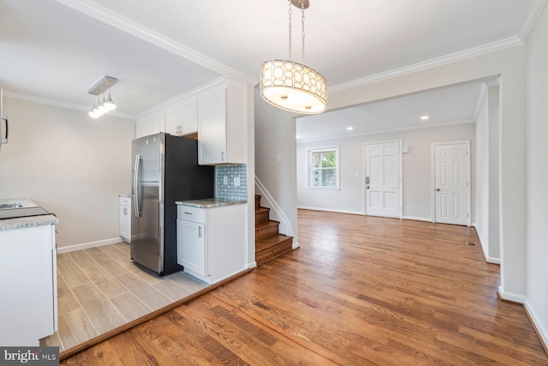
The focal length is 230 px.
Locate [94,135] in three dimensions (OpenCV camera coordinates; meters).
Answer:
(-3.08, -0.82, 3.99)

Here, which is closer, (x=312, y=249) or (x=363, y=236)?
(x=312, y=249)

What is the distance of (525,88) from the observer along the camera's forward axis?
2121 mm

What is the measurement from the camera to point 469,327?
6.19 feet

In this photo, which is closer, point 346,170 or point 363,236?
point 363,236

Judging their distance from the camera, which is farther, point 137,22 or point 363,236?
point 363,236

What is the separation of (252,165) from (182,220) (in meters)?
1.10

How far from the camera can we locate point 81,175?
387 centimetres

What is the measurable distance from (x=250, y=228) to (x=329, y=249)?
1598 mm

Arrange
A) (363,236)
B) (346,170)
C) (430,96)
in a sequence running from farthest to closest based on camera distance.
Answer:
(346,170), (363,236), (430,96)

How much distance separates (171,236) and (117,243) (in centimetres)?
208

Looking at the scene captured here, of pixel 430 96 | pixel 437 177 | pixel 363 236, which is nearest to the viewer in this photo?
pixel 430 96

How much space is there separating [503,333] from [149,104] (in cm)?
490

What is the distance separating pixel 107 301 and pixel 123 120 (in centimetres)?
331

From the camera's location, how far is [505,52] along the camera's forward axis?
222cm

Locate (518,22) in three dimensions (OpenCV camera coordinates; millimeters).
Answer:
(2052, -1344, 1952)

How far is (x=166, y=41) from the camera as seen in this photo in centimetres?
212

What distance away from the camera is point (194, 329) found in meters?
1.89

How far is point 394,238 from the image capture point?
4473 mm

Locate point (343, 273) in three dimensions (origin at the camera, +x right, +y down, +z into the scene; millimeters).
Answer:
(887, 1142, 2955)

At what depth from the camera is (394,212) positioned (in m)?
6.47

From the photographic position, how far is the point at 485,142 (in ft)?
11.6

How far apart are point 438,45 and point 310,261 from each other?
290cm
